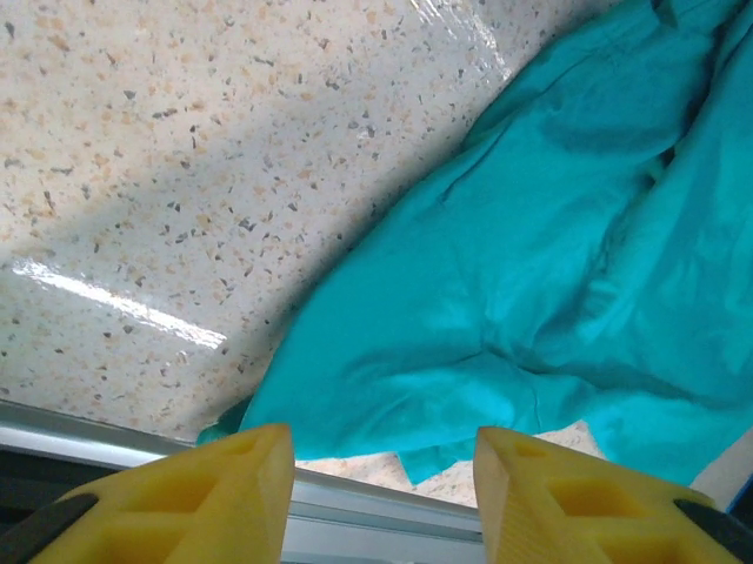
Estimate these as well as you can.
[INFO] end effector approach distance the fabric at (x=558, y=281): 0.15 m
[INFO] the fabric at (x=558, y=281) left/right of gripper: right
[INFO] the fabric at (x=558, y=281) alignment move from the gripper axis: 0.09 m right, 0.04 m down
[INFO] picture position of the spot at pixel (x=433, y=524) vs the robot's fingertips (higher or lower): lower
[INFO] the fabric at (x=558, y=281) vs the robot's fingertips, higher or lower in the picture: higher
